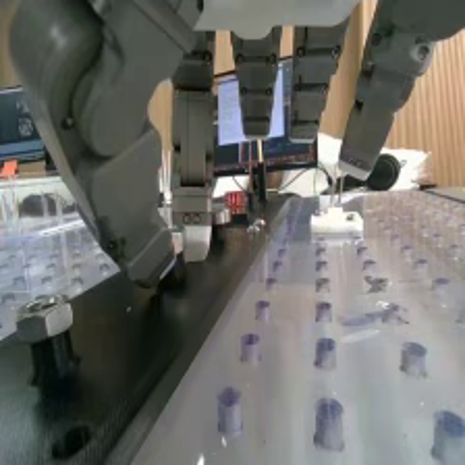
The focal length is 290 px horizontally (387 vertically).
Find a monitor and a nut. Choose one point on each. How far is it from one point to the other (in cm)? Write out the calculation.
Monitor: at (233, 152), depth ≈ 115.7 cm
Nut: at (46, 316), depth ≈ 7.3 cm
Offset in the image plane ≈ 26.2 cm
Depth offset = 115.7 - 7.3 = 108.4 cm
Distance = √(offset in the image plane² + depth offset²) = √(26.2² + 108.4²) = 111.5 cm
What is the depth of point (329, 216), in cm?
23.4
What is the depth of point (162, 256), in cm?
10.4
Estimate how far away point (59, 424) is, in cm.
6.2
